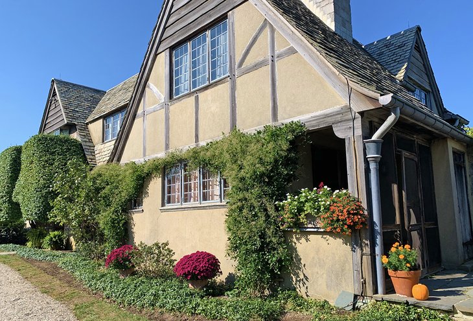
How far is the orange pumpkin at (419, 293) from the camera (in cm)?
560.5
